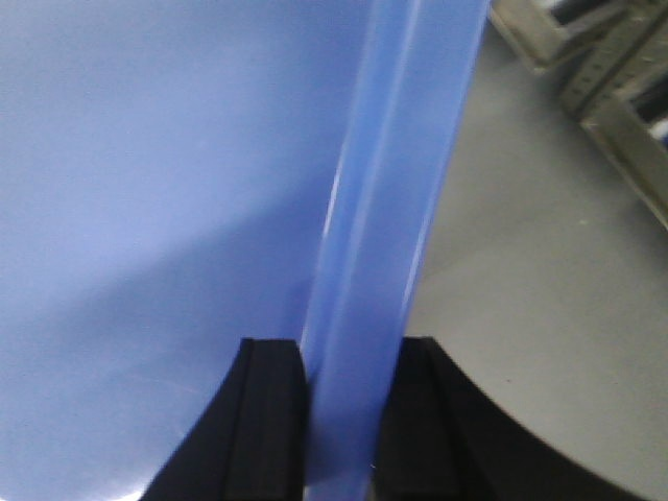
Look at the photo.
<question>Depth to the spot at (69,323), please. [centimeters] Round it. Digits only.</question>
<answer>17</answer>
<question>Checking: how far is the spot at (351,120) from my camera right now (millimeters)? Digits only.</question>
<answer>172</answer>
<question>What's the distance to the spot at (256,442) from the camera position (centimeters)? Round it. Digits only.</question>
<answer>8</answer>
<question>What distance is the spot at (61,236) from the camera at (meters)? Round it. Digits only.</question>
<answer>0.17</answer>
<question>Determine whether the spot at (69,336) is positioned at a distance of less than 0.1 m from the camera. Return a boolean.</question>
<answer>false</answer>
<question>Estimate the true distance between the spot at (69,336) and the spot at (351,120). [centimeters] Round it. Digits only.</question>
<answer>12</answer>
